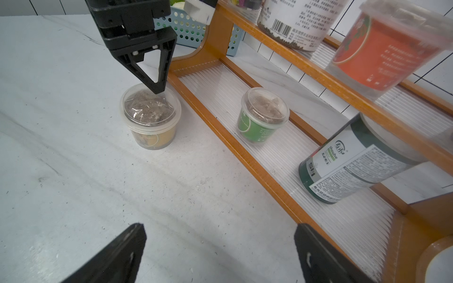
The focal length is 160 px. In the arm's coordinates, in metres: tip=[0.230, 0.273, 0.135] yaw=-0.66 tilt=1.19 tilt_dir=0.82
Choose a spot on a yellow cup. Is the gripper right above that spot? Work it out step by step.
Yellow cup: at (150, 115)
Going straight down, the gripper lands at: (198, 258)
Gap right in the image ~ -0.087 m
Gap up in the image ~ 0.139 m
Image right, in the arm's axes = (cos(yaw), sin(yaw)) = (cos(-0.66), sin(-0.66)) = (0.790, -0.613)
Image up, in the arm's axes = (-sin(yaw), cos(yaw)) = (0.613, 0.790)
Move = gap right * image right + gap up * image up = -0.087 * (0.790, -0.613) + 0.139 * (0.613, 0.790) = (0.016, 0.163) m
Target = tip + move = (0.230, 0.273) + (0.016, 0.163) = (0.246, 0.436) m
Distance to move = sqrt(0.016**2 + 0.163**2) = 0.164 m
Lined up (within 0.02 m)? 0.164 >= 0.02, so no
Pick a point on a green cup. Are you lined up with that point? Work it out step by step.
Green cup: at (262, 115)
Going straight down, the gripper lands at: (198, 258)
Gap right in the image ~ 0.069 m
Gap up in the image ~ 0.160 m
Image right, in the arm's axes = (cos(yaw), sin(yaw)) = (cos(-0.66), sin(-0.66)) = (0.790, -0.613)
Image up, in the arm's axes = (-sin(yaw), cos(yaw)) = (0.613, 0.790)
Move = gap right * image right + gap up * image up = 0.069 * (0.790, -0.613) + 0.160 * (0.613, 0.790) = (0.153, 0.084) m
Target = tip + move = (0.230, 0.273) + (0.153, 0.084) = (0.383, 0.357) m
Distance to move = sqrt(0.153**2 + 0.084**2) = 0.175 m
Lined up (within 0.02 m)? 0.175 >= 0.02, so no
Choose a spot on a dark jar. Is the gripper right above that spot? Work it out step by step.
Dark jar: at (352, 167)
Going straight down, the gripper lands at: (198, 258)
Gap right in the image ~ 0.166 m
Gap up in the image ~ 0.082 m
Image right, in the arm's axes = (cos(yaw), sin(yaw)) = (cos(-0.66), sin(-0.66)) = (0.790, -0.613)
Image up, in the arm's axes = (-sin(yaw), cos(yaw)) = (0.613, 0.790)
Move = gap right * image right + gap up * image up = 0.166 * (0.790, -0.613) + 0.082 * (0.613, 0.790) = (0.181, -0.037) m
Target = tip + move = (0.230, 0.273) + (0.181, -0.037) = (0.411, 0.236) m
Distance to move = sqrt(0.181**2 + (-0.037)**2) = 0.185 m
Lined up (within 0.02 m)? 0.185 >= 0.02, so no
